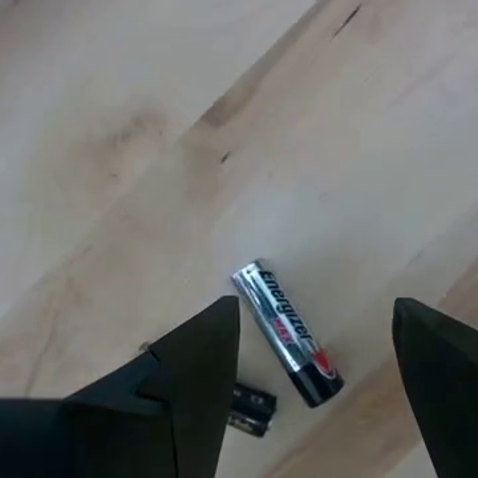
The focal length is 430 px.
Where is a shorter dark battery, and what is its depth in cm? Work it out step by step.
Location: (250, 405)
Endpoints: (243, 430), (257, 390)
Apparent span = √((257 - 243)² + (430 - 390)²) = 42 px
Actual span ≈ 1.3 cm
Distance from the camera = focal length × actual span / apparent span = 430 × 1.3 / 42 = 13.3 cm
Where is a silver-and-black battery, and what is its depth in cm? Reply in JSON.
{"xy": [287, 332], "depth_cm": 13.6}
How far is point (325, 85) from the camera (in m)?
0.15
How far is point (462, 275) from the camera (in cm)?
14.4
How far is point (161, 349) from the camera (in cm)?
7.5
